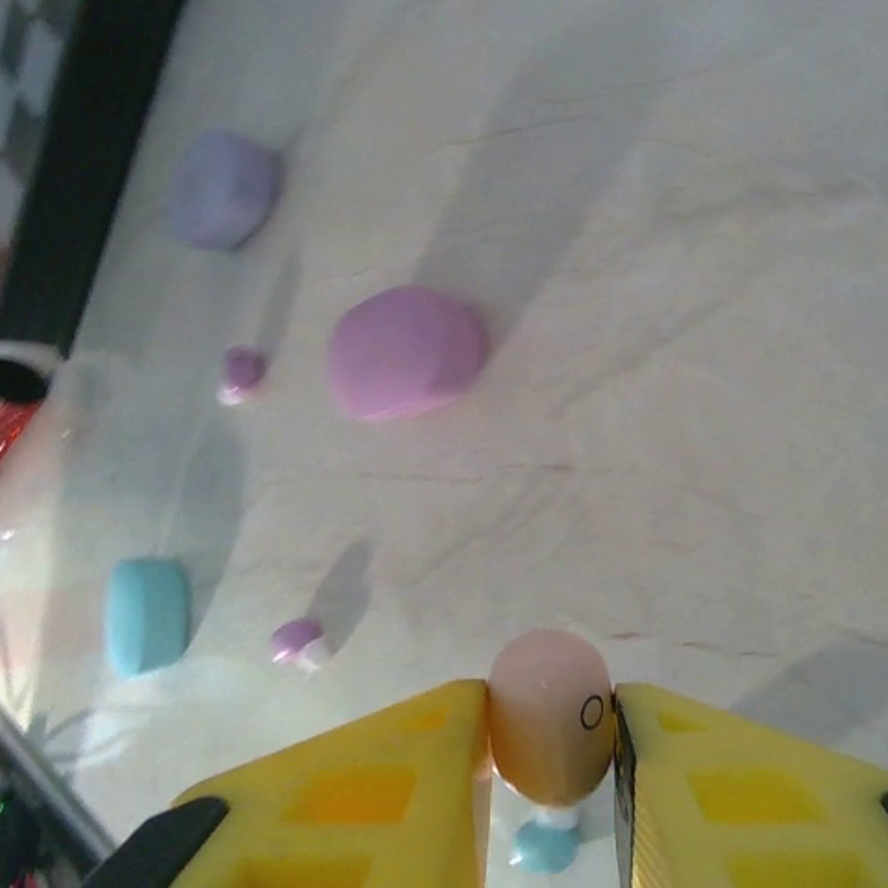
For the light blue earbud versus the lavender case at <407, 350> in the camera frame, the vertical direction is down.
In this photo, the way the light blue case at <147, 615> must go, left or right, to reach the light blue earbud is right.
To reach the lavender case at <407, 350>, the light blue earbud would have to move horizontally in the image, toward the left.
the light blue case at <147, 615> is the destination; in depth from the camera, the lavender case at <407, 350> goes farther
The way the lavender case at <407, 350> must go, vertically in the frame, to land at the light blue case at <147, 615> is down.
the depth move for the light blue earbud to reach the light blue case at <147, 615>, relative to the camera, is farther
